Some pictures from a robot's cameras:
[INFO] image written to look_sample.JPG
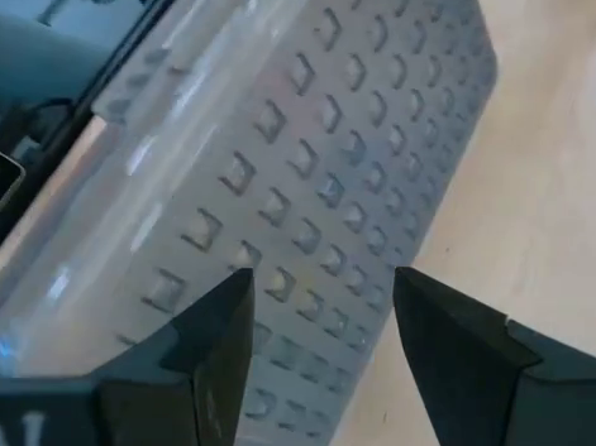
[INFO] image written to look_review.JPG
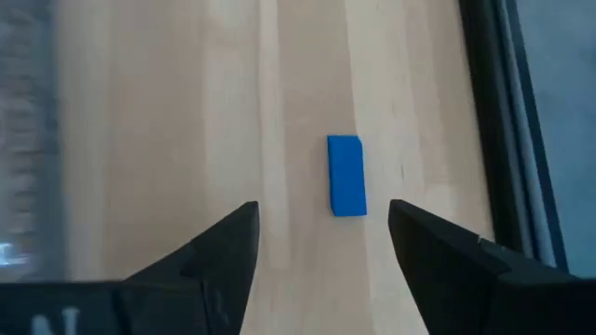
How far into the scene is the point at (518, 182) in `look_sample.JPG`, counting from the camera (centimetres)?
22.6 cm
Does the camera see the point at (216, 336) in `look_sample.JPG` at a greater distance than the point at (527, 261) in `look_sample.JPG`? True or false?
false
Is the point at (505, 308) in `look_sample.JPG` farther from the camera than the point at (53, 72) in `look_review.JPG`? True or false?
true
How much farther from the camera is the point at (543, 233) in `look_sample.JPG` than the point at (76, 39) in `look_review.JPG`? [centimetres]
7.4 cm
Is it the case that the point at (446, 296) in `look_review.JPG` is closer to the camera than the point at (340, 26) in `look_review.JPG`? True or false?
true
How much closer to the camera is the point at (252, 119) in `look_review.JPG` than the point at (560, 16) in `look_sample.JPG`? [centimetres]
10.9 cm
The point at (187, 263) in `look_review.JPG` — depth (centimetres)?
6.4 cm
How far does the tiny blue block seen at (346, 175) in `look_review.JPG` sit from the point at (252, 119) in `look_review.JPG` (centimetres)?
5.8 cm
